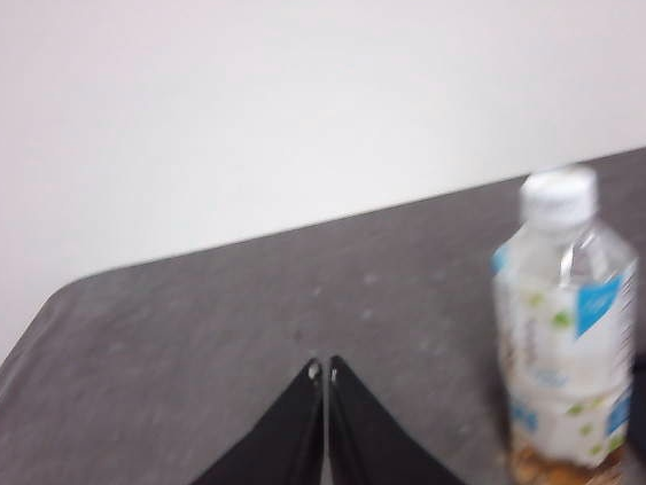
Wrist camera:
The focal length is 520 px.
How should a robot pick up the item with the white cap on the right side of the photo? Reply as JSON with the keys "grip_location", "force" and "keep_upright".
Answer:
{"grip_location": "around the middle of the body", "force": "gentle but firm", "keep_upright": true}
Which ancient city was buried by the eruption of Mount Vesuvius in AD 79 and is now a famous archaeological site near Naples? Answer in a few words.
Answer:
Pompeii
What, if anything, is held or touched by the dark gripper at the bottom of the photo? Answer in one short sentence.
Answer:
The gripper isn't holding or touching anything.
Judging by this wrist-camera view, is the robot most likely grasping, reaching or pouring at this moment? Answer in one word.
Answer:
Reaching
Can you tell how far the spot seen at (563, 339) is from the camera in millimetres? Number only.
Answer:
255
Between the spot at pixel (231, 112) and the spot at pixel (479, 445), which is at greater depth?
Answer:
spot at pixel (231, 112)
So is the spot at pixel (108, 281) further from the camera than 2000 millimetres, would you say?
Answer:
no
